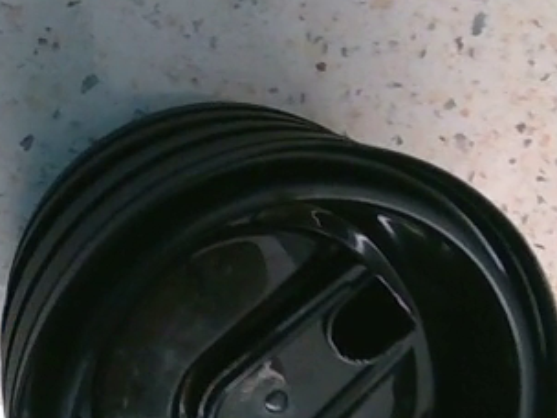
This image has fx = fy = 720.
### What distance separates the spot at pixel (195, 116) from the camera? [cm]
14.0 centimeters

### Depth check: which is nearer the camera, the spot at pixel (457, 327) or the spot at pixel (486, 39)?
the spot at pixel (457, 327)

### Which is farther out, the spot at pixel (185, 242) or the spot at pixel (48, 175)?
the spot at pixel (48, 175)

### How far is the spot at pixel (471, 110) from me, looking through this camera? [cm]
18.8 centimeters

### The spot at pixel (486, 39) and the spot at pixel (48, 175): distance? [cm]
11.1 centimeters

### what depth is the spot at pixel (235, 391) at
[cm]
11.9 centimeters

